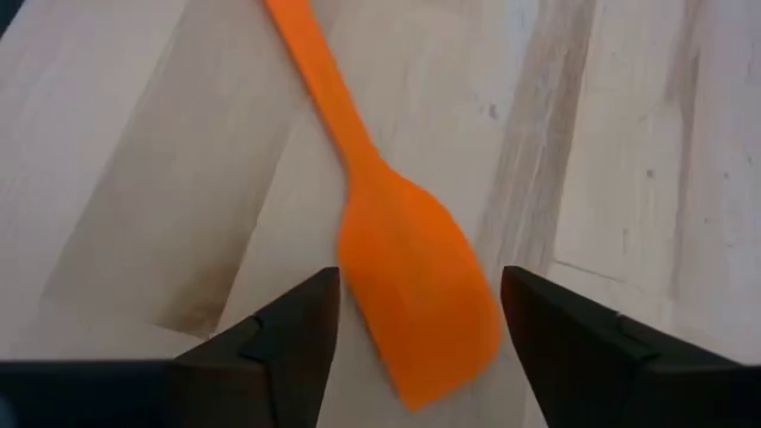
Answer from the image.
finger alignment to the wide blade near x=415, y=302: left by 0 cm, down by 1 cm
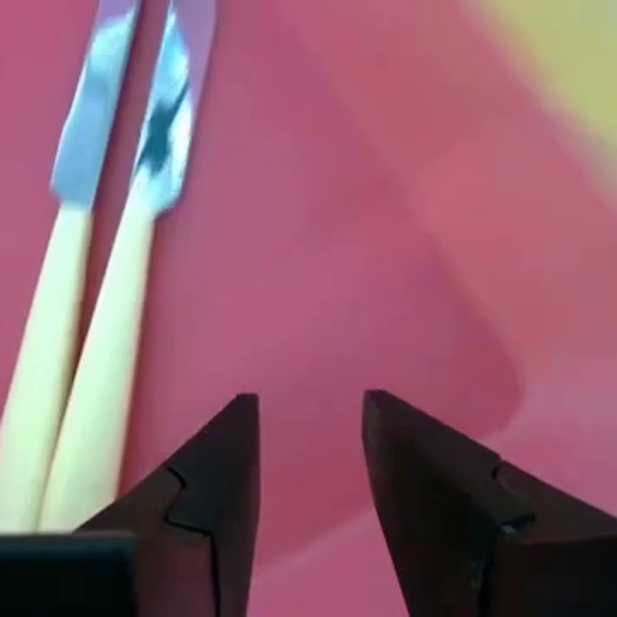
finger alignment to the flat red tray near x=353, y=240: right by 2 cm, up by 2 cm
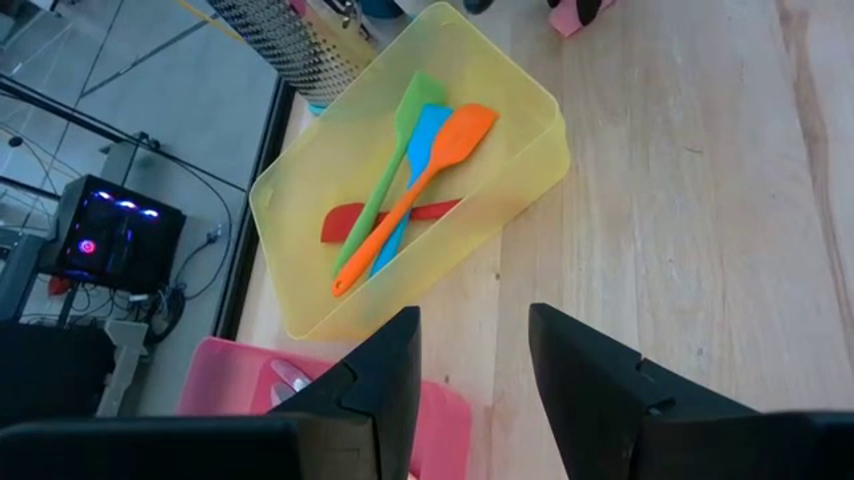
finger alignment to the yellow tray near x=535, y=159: right by 6 cm, up by 1 cm
